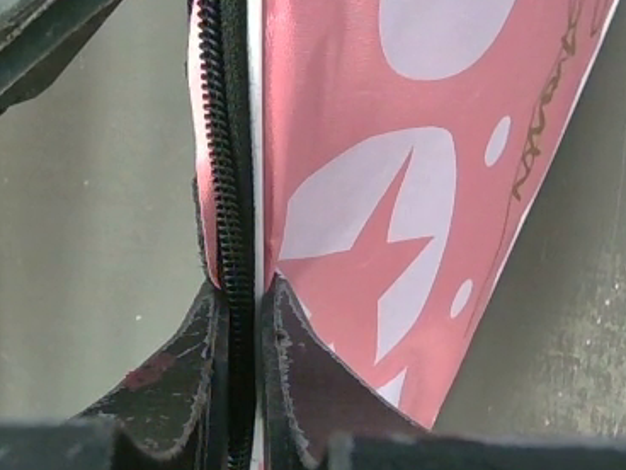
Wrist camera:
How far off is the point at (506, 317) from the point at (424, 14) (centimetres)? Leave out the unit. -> 20.1
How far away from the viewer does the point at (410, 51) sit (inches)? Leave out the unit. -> 6.0
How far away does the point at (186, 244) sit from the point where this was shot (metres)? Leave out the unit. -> 0.430
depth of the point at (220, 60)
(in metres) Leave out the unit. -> 0.107
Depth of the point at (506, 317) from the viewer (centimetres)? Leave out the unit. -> 32.1
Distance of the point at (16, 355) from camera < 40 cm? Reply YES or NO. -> NO
